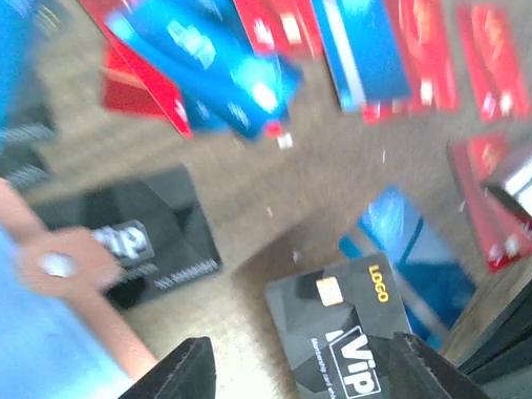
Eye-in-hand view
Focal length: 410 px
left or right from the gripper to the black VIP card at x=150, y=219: left
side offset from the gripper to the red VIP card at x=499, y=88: 142 millimetres to the right
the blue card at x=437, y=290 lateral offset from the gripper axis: 79 millimetres to the right
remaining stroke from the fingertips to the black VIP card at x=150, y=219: 92 millimetres
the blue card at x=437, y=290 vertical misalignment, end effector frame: 70 millimetres down
